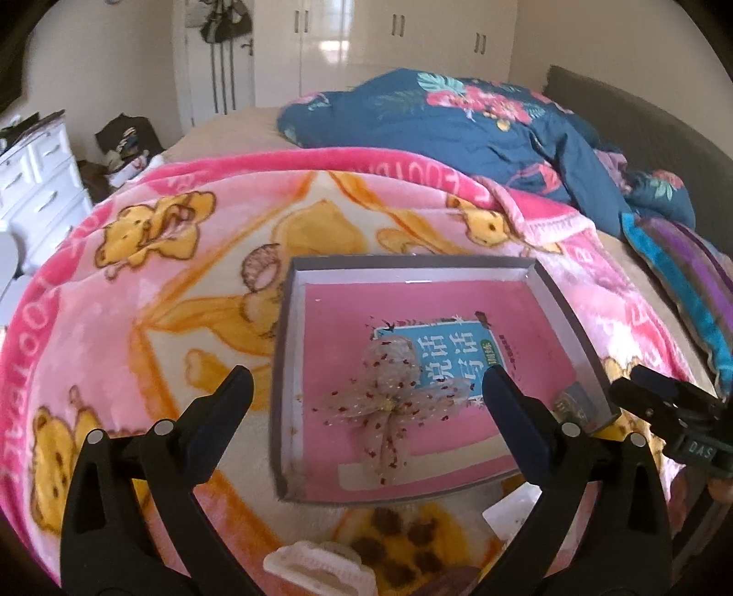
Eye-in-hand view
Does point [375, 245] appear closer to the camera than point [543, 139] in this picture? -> yes
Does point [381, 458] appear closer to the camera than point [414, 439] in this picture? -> yes
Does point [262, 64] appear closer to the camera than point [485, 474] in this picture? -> no
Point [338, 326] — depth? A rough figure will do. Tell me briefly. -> Point [338, 326] lies at roughly 0.27 m from the camera.
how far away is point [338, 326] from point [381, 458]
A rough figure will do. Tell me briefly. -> The segment joining point [381, 458] and point [338, 326] has a length of 0.13 m.
